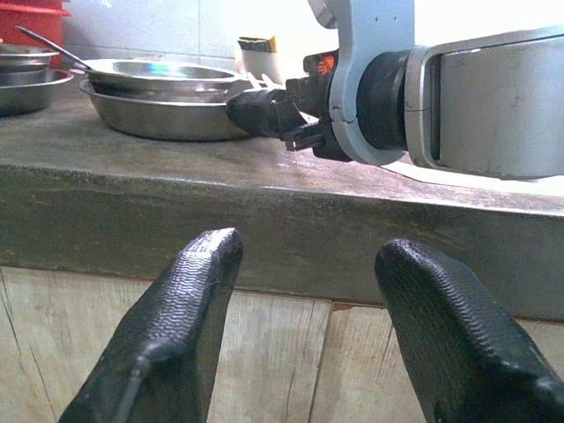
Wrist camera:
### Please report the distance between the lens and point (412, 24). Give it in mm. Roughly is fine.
Maybe 181 mm.

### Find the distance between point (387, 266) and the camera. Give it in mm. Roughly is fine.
Somewhere near 97 mm.

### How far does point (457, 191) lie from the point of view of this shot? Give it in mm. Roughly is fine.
Around 232 mm.

